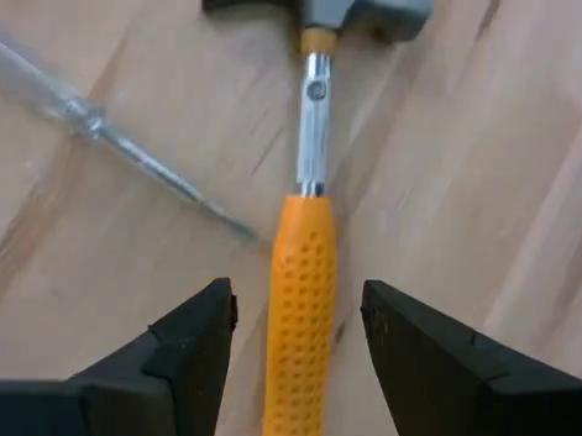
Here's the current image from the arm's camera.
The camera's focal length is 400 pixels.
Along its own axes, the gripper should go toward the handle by 0.003 m right and 0.013 m down.
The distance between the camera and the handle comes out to 0.129 m.
